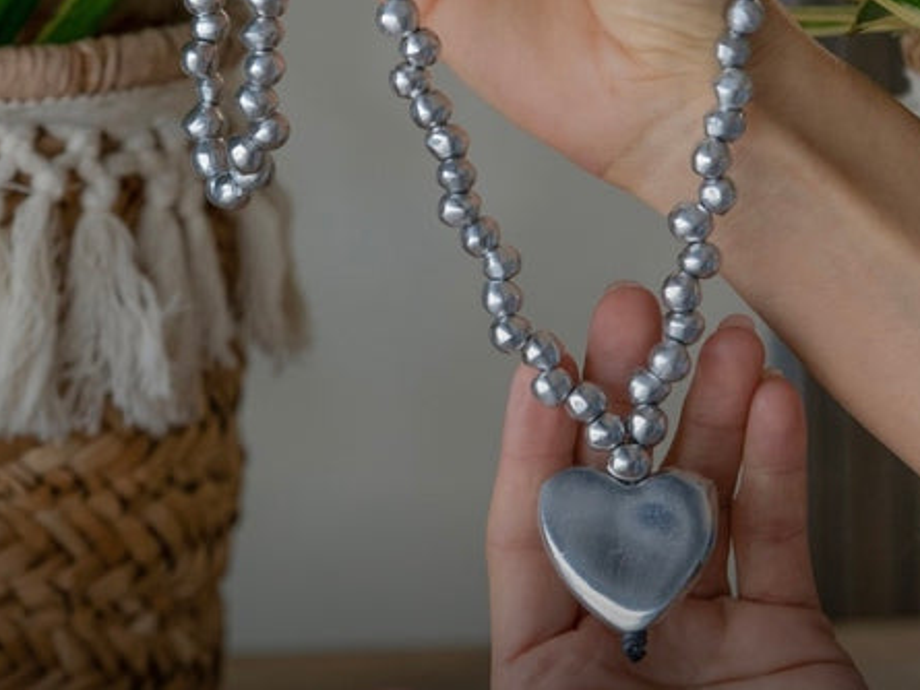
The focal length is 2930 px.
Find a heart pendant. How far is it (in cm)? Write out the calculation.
Location: (627, 540)
Opposite edges: (540, 527), (712, 548)
Apparent size = √((712 - 540)² + (548 - 527)²) = 173 px
True size ≈ 4.3 cm
Distance from the camera = focal length · true size / apparent size = 2930 · 4.3 / 173 = 72.8 cm
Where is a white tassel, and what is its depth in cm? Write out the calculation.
Location: (170, 279)
Opposite edges: (147, 135), (193, 418)
Apparent size = √((193 - 147)² + (418 - 135)²) = 287 px
True size ≈ 7.9 cm
Distance from the camera = focal length · true size / apparent size = 2930 · 7.9 / 287 = 80.7 cm
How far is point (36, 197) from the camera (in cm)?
78.0
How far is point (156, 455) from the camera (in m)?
0.807
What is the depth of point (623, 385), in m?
0.760
